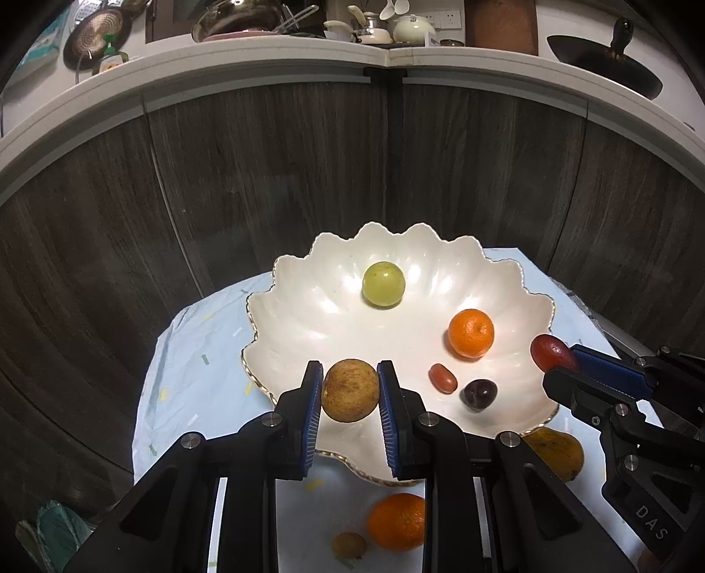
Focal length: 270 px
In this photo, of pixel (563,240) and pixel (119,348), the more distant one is pixel (563,240).
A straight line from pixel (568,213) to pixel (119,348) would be 72.3 cm long.
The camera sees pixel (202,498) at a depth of 5.0 cm.
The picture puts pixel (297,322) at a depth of 26.2 cm.
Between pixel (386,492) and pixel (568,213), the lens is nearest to pixel (386,492).
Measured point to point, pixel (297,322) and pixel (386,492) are 17.5 cm apart.
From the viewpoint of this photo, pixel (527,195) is 35.2 cm away.
